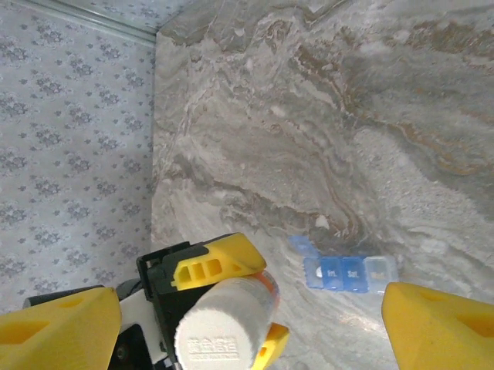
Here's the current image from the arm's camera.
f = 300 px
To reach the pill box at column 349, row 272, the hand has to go right.
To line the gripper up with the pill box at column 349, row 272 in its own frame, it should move 12 centimeters to the right and 17 centimeters down.
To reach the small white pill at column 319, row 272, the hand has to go right.
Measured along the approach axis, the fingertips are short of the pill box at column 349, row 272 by 20 centimeters.
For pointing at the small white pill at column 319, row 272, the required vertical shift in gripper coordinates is down.
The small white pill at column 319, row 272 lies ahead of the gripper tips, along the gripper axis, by 23 centimeters.
